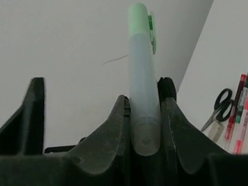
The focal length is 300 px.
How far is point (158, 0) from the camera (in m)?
0.806
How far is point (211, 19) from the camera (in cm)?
72.2
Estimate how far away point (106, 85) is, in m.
0.794
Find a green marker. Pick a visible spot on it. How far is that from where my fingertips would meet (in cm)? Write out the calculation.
Where the fingertips would meet: at (148, 104), depth ~ 14.9 cm
Green marker: at (140, 78), depth ~ 14.7 cm
Forward = object depth - fingertip depth = 14.7 - 14.9 = -0.2 cm
Right of the fingertips ~ -0.4 cm
Down from the fingertips ~ -1.3 cm
Straight-line distance = sqrt(forward**2 + right**2 + down**2) = sqrt((-0.2)**2 + (-0.4)**2 + (-1.3)**2) = 1.4 cm
